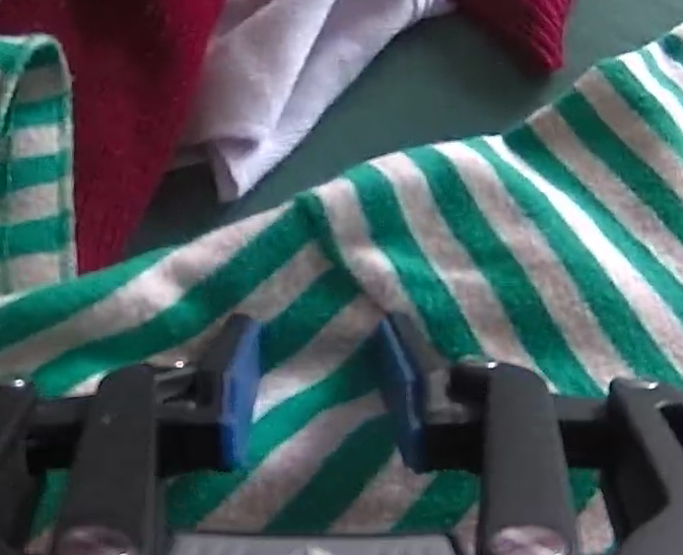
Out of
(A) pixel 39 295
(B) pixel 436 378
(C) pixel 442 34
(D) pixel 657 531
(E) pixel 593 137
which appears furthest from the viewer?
(C) pixel 442 34

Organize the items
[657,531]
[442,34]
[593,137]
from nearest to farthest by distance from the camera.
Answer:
1. [657,531]
2. [593,137]
3. [442,34]

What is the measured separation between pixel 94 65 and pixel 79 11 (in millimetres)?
20

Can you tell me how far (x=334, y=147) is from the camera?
0.688 feet

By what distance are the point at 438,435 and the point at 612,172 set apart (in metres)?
0.115

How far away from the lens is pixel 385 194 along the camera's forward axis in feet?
0.540

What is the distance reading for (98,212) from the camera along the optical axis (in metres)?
0.182

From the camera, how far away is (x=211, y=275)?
5.91 inches

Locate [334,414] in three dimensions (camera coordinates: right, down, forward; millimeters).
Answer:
(-1, 27, 144)

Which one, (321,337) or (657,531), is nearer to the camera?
(657,531)

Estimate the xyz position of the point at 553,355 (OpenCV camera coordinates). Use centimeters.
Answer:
(4.5, 1.7, 15.1)

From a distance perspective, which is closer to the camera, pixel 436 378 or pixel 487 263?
pixel 436 378

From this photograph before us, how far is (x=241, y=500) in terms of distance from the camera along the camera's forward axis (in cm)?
13.5

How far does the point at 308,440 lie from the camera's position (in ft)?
0.462

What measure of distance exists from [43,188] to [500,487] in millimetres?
139

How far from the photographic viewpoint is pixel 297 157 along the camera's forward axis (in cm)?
20.8

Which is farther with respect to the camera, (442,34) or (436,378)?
(442,34)

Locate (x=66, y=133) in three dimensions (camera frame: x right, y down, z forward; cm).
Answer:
(-7.2, -3.6, 18.0)

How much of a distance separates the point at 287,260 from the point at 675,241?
9.7 centimetres

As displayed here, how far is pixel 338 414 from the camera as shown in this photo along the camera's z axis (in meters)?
0.144

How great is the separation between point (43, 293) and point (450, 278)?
8.4 cm

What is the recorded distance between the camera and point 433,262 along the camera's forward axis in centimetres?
15.9
